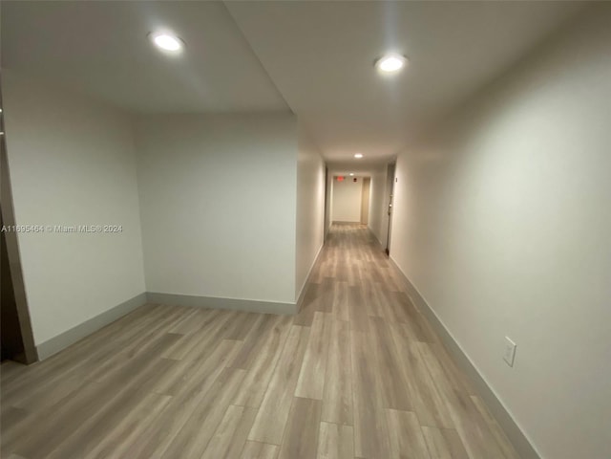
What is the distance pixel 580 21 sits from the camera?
3.50ft

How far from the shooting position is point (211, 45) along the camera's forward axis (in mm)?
1427

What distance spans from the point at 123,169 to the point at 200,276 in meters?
1.48

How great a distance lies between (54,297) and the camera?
6.88 ft

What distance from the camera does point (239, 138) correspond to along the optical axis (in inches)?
104

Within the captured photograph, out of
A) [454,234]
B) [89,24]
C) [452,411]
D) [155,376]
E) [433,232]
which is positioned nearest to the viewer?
[89,24]

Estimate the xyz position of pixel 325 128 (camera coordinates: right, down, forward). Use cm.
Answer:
(25, -128, 309)

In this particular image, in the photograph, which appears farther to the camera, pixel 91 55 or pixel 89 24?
pixel 91 55

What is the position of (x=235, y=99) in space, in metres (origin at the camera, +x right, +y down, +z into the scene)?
(-0.65, -1.20, 2.27)

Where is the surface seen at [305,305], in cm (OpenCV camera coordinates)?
(-1, 97, 310)

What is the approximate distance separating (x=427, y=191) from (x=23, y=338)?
13.5 ft

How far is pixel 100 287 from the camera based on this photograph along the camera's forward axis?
98.7 inches

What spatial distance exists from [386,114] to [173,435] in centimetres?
304

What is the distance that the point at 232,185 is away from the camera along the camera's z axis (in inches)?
108

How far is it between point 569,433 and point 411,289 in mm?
2378

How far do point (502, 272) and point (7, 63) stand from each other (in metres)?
3.62

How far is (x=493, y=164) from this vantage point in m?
1.68

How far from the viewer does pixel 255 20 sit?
1.13 meters

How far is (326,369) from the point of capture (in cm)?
196

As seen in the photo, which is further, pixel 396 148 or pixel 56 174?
pixel 396 148

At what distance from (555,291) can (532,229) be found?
1.09ft

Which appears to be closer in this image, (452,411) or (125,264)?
(452,411)

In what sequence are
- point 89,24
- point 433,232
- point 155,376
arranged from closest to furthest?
point 89,24, point 155,376, point 433,232
